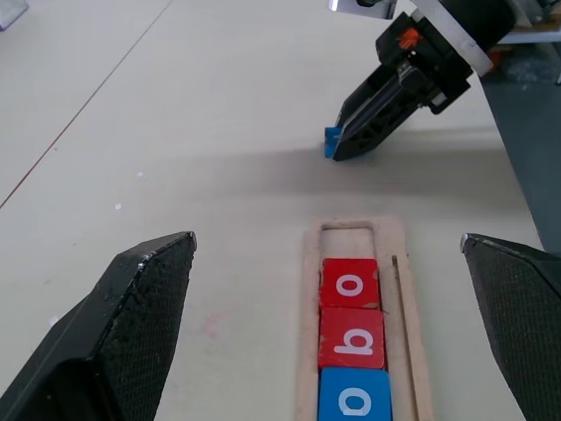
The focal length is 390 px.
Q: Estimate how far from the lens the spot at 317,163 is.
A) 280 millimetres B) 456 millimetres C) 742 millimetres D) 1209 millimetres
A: A)
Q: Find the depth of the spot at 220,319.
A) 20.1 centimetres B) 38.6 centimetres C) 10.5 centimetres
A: A)
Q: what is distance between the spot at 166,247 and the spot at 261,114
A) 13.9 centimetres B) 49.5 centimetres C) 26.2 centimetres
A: C)
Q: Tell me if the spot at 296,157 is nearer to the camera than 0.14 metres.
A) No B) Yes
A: A)
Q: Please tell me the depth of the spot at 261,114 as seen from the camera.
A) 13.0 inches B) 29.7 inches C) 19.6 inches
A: A)
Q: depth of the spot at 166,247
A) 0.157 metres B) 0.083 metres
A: B)
